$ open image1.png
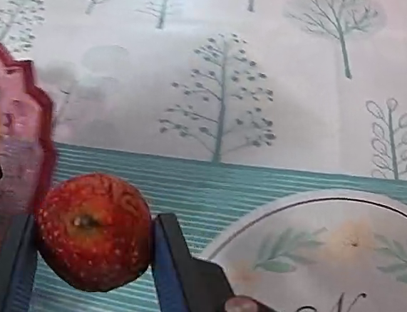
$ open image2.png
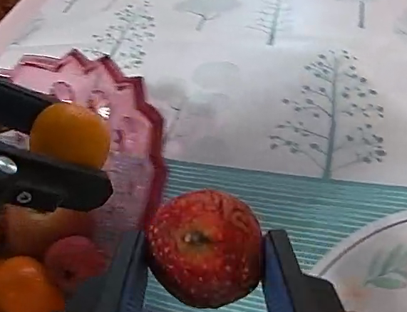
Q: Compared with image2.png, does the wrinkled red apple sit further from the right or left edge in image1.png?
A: right
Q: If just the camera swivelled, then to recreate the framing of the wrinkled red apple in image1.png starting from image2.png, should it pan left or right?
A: right
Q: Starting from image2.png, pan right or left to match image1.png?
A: right
